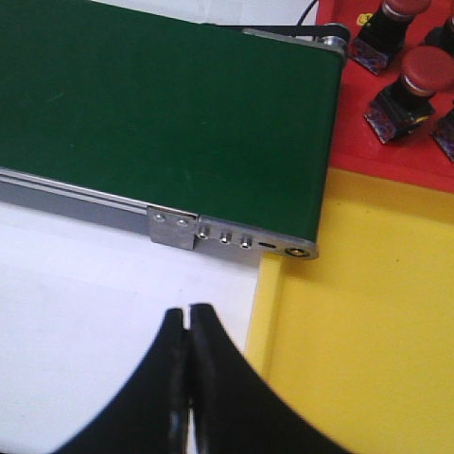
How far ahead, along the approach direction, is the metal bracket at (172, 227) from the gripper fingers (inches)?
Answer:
7.6 inches
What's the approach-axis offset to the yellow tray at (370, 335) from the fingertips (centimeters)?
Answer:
18.7 centimeters
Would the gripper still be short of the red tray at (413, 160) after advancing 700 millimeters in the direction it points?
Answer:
no
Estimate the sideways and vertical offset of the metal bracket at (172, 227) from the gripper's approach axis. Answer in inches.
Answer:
0.5 inches left, then 1.8 inches down
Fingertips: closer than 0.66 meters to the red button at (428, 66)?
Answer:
yes
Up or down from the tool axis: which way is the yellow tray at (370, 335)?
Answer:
down
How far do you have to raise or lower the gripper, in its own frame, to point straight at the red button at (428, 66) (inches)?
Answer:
2.1 inches up
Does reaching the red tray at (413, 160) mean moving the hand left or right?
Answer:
right
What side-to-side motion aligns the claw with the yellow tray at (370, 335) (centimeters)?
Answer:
12.8 centimeters right
